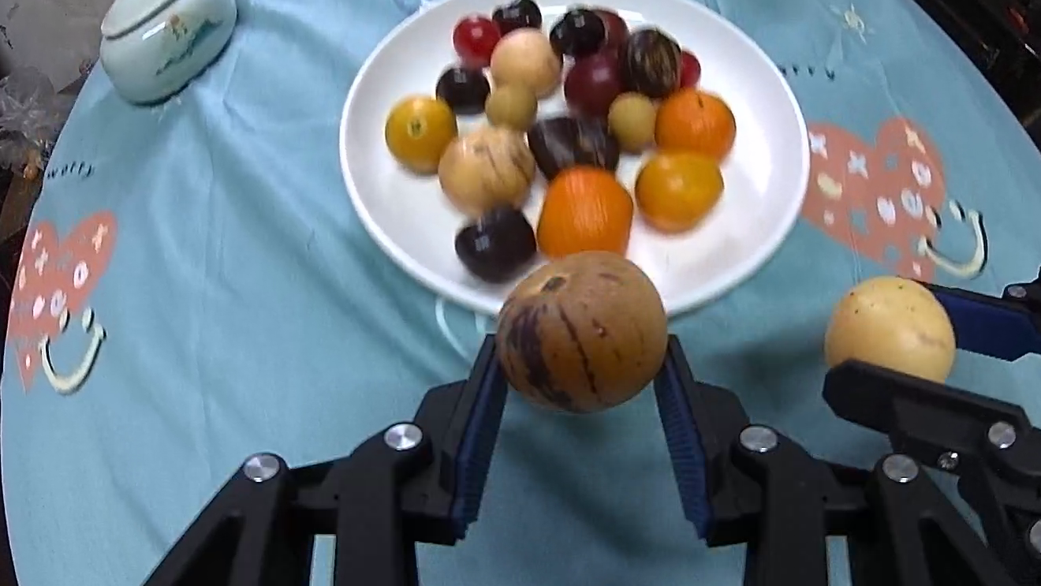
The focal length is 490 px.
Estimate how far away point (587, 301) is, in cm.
10.1
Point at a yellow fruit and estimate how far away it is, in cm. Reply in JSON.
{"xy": [419, 122], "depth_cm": 21.9}
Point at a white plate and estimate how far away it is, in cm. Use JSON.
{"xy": [405, 211], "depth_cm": 22.6}
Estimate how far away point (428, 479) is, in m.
0.072
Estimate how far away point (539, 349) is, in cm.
9.8
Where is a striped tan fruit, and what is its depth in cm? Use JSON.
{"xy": [580, 336], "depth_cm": 9.7}
